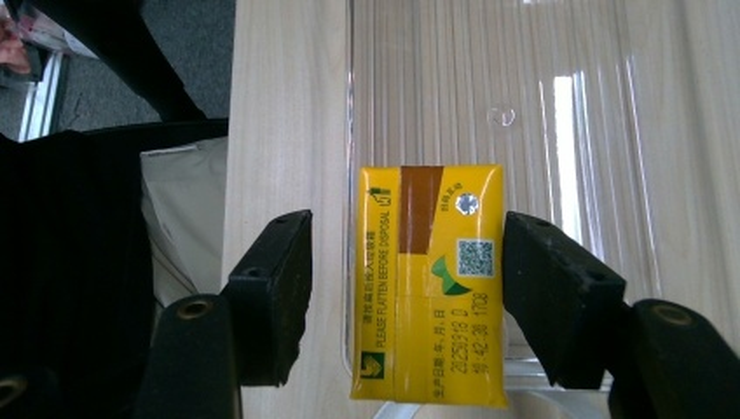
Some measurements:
Next: the spot at pixel column 82, row 110 or the spot at pixel column 327, row 327, which is closer to the camera? Use a full sentence. Answer: For the spot at pixel column 82, row 110 versus the spot at pixel column 327, row 327, closer to the camera is the spot at pixel column 327, row 327.
Is there a yellow rectangular drink carton in view? Reply YES or NO. Answer: YES
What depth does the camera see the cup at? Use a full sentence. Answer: I can't find the cup in this picture.
What is the depth value of the spot at pixel column 555, row 185? Use a full sentence. Answer: By my estimate, the spot at pixel column 555, row 185 is 21.2 centimetres from the camera.
